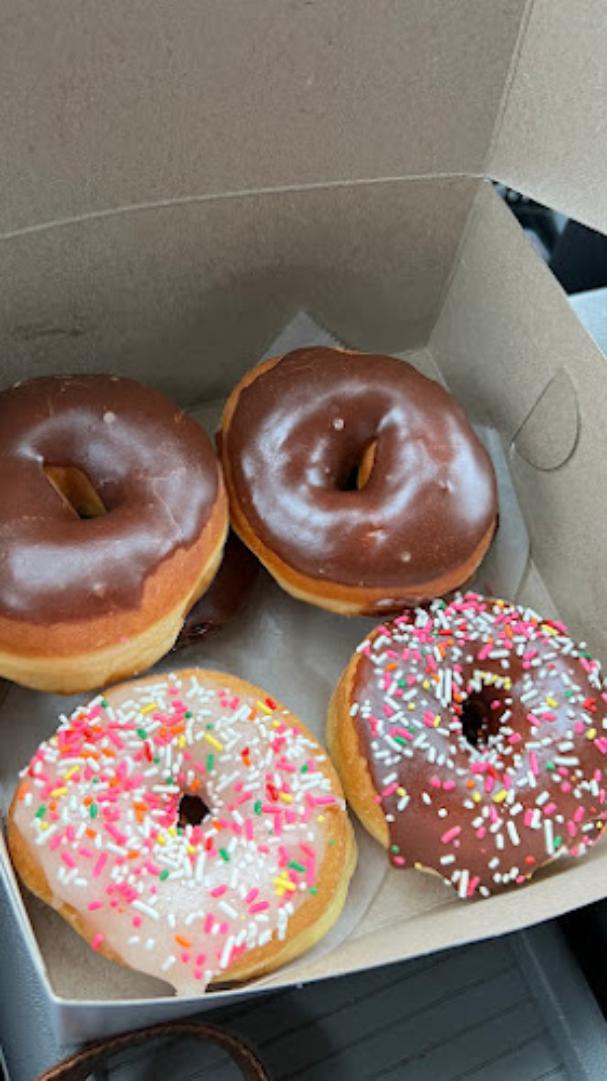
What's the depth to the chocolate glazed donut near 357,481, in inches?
22.3 inches
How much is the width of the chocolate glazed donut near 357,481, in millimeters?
90 millimeters
